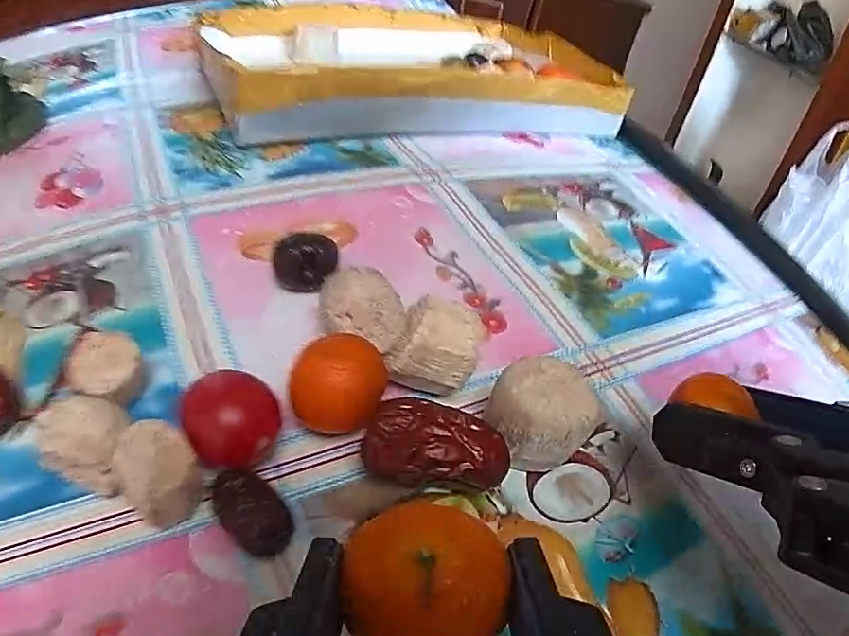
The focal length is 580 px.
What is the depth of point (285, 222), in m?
0.25
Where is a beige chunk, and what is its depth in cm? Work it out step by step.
Position in the image: (541, 407)
Opposite edges: (513, 362), (569, 456)
Span in pixels = √((569 − 513)² + (456 − 362)²) = 109 px
Real span ≈ 3.4 cm
Depth = focal length × real span / span in pixels = 580 × 3.4 / 109 = 18.1 cm
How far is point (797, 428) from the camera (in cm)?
16.2
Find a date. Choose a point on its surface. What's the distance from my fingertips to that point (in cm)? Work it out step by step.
Where the fingertips would meet: at (425, 553), depth ≈ 13.1 cm
Date: at (415, 441), depth ≈ 16.6 cm
Forward = object depth − fingertip depth = 16.6 − 13.1 = 3.5 cm
Right of the fingertips ≈ -0.3 cm
Down from the fingertips ≈ -2.3 cm
Total distance = √(forward² + right² + down²) = √(3.5² + (-0.3)² + (-2.3)²) = 4.2 cm
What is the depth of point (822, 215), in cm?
80.3
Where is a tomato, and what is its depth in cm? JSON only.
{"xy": [231, 415], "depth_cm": 15.7}
